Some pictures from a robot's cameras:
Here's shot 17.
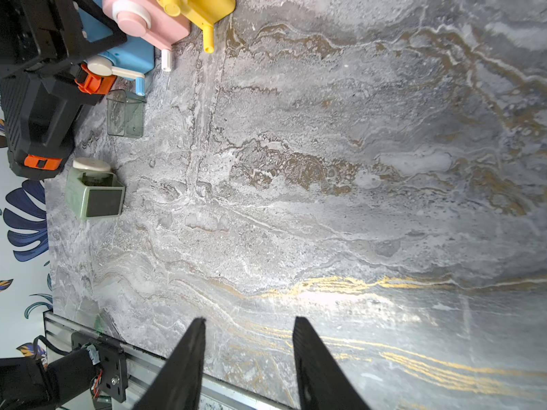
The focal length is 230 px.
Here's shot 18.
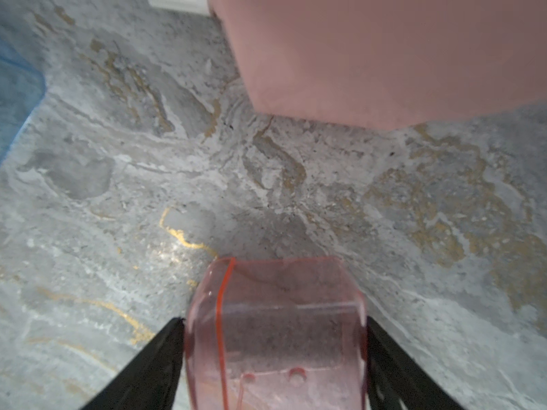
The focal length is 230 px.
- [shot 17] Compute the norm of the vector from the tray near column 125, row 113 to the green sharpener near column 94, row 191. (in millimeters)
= 124
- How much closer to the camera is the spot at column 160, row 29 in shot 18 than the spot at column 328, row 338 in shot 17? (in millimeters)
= 109
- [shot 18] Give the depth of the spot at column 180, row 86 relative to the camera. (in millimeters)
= 88
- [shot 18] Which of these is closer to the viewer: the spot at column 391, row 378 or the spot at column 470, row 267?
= spot at column 391, row 378
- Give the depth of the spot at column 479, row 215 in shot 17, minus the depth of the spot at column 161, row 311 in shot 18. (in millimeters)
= 50
